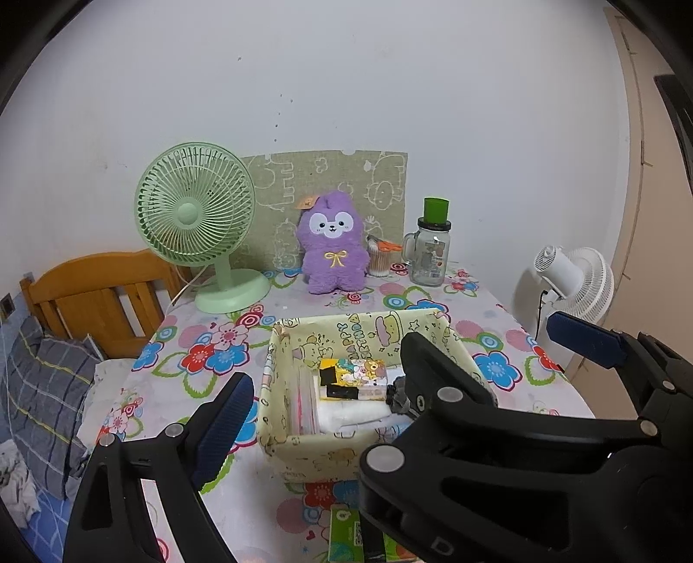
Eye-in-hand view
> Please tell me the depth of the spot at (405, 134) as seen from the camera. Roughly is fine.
52 centimeters
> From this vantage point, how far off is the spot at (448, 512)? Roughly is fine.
4 centimeters
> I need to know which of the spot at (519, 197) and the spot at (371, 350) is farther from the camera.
The spot at (519, 197)
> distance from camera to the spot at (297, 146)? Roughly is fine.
51 centimeters
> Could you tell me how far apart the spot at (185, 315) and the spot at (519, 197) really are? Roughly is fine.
92 centimeters
